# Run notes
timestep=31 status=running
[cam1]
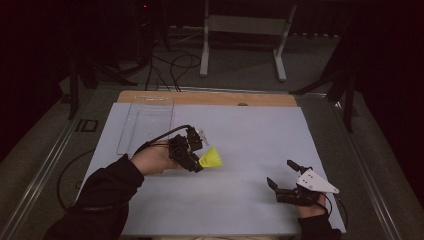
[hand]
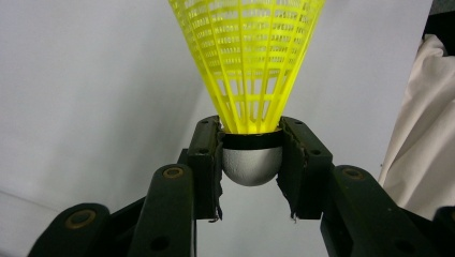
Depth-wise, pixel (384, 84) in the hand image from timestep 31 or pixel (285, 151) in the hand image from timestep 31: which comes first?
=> pixel (285, 151) in the hand image from timestep 31
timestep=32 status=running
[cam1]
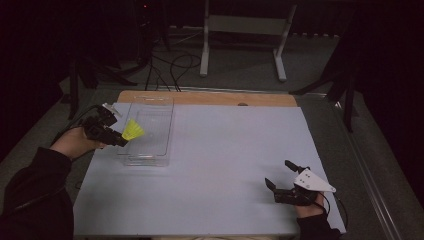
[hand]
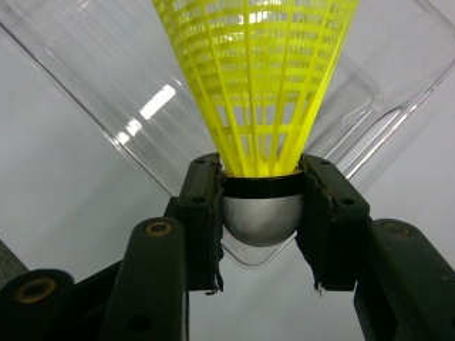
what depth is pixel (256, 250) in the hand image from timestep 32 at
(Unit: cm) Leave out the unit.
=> 21.2
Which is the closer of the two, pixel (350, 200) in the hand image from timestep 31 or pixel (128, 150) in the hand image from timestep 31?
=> pixel (350, 200) in the hand image from timestep 31
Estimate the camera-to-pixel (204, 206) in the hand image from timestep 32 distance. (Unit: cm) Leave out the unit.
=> 7.6
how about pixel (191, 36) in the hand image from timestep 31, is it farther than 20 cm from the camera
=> no
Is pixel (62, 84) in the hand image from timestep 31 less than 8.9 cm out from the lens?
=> no
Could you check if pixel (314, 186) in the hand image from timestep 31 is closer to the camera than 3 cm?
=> no
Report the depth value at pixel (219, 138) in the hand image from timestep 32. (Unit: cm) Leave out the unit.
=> 9.2
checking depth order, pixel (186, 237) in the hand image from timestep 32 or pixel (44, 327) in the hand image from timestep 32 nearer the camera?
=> pixel (44, 327) in the hand image from timestep 32
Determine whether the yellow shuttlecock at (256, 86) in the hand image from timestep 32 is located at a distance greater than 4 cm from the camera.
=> yes
